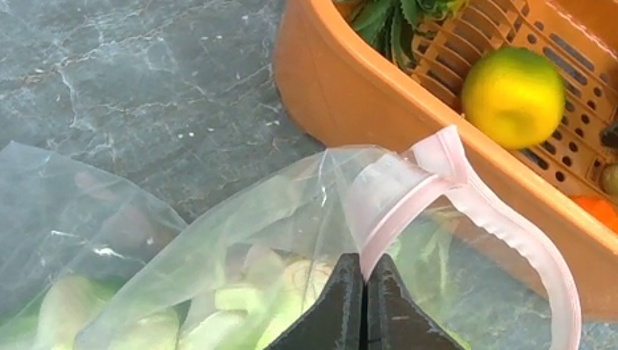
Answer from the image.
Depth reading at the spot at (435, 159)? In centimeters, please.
17.7

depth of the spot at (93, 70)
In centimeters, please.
39.8

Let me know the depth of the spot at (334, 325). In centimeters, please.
9.7

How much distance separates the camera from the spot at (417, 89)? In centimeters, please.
26.0

